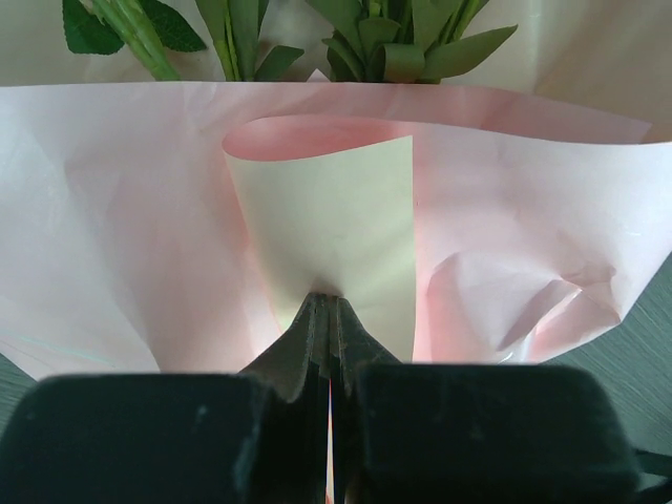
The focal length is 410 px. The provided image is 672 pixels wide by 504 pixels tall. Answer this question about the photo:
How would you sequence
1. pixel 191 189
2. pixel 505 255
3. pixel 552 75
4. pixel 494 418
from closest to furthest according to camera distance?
pixel 494 418, pixel 191 189, pixel 505 255, pixel 552 75

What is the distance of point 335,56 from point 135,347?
136mm

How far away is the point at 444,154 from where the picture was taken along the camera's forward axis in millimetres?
139

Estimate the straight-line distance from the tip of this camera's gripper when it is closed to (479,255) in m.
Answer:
0.067

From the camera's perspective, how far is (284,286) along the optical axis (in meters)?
0.142

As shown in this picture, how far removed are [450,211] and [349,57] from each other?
0.215 ft

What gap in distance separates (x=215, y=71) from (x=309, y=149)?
0.059 m

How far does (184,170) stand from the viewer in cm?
14.2

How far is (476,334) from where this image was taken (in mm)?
183

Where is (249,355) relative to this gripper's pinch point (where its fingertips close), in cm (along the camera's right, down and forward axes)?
(-3.6, 2.7, 3.7)

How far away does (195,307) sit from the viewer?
0.563ft

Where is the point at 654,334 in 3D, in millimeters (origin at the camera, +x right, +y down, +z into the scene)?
(262, 66, 336)

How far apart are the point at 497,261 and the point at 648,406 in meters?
0.330

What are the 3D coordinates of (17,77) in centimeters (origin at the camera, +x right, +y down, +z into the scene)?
(-10.9, -6.1, 14.0)

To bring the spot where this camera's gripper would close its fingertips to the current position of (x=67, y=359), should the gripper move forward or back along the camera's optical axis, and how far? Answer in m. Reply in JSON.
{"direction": "forward", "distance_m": 0.020}

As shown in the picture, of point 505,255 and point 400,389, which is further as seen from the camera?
point 505,255

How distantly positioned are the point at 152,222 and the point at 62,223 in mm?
29

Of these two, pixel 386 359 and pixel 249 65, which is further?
pixel 249 65

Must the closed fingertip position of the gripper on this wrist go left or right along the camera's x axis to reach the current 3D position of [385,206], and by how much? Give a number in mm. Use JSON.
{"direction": "right", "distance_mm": 18}

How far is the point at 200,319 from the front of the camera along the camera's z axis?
17.4 centimetres

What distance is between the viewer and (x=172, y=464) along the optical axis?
0.097ft

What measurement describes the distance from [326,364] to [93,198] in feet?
0.342

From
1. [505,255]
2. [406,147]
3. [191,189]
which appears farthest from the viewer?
[505,255]

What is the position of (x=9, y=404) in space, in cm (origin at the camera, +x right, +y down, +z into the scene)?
(-14.3, 6.6, 17.8)

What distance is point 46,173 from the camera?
0.423 feet

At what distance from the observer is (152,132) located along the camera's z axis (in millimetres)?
132

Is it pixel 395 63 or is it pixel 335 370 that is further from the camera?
pixel 395 63
